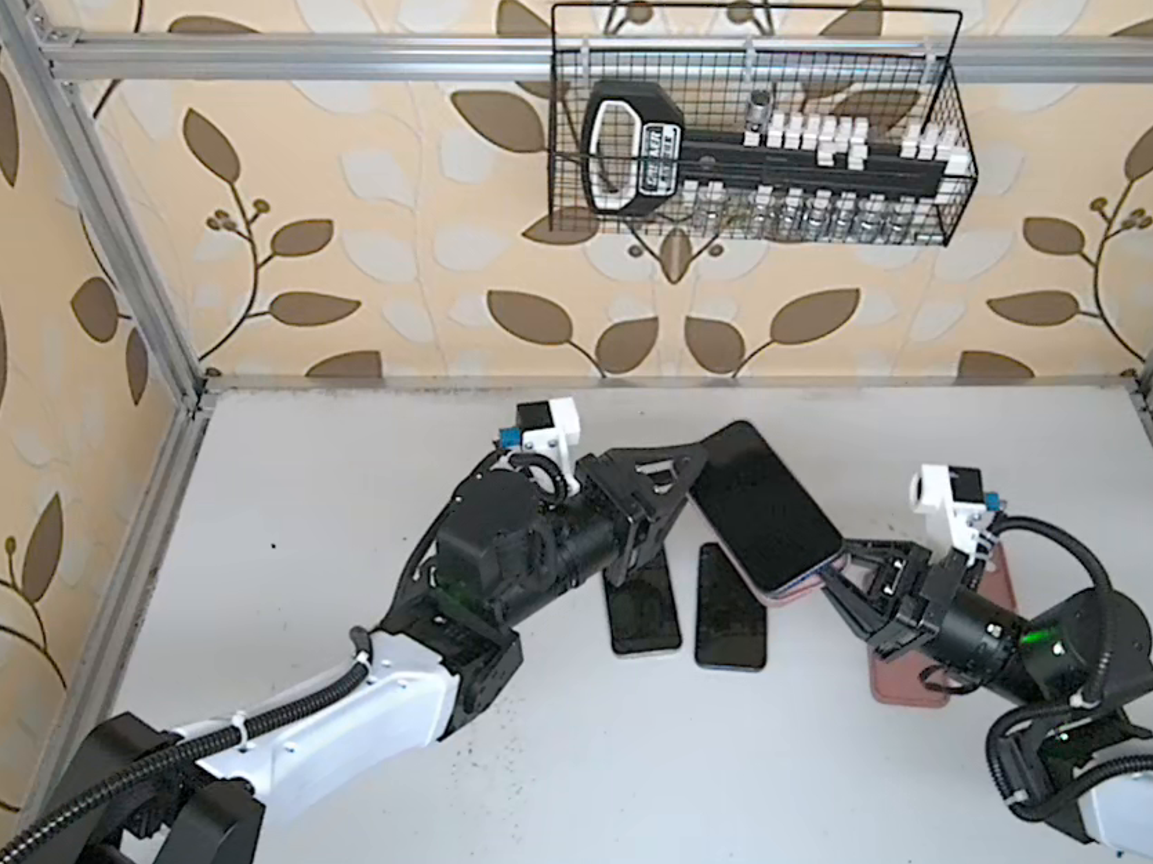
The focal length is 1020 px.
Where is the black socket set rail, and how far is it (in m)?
(640, 146), 0.842 m
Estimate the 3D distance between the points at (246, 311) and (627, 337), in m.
0.45
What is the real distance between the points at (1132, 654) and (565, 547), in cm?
36.4
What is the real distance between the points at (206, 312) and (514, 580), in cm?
72.7
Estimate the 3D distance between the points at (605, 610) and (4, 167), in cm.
68.9
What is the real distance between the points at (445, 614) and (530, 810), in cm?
31.1
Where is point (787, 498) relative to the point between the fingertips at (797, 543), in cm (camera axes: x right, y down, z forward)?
-0.6, -3.2, 0.8
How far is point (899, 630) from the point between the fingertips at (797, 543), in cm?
9.5
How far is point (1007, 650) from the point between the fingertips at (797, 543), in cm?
15.7
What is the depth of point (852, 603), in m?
0.70
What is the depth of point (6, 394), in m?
0.92
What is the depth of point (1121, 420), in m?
1.20
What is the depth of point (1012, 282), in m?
1.14
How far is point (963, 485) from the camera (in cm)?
73.5
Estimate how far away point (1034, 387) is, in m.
1.23
